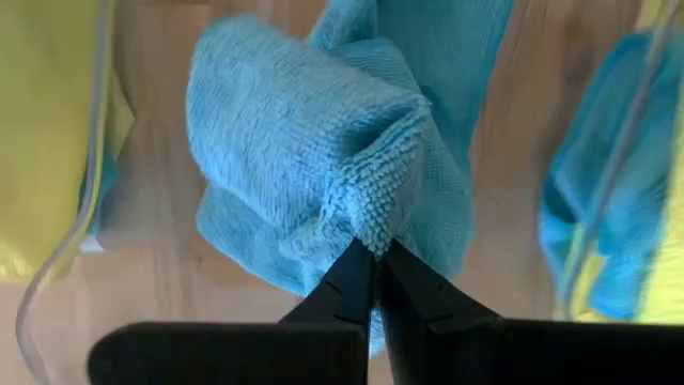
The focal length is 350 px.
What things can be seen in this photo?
There are several cloths, a black gripper, what look like clear plastic edges on both sides, and a wooden surface.
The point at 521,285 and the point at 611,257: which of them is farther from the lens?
the point at 521,285
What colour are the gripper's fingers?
The gripper's fingers are black.
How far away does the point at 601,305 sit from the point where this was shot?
about 16 centimeters
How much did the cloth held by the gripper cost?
The photo can't tell us what the cloth cost.
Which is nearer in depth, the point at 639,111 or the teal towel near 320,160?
the teal towel near 320,160
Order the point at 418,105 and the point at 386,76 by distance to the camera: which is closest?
the point at 418,105
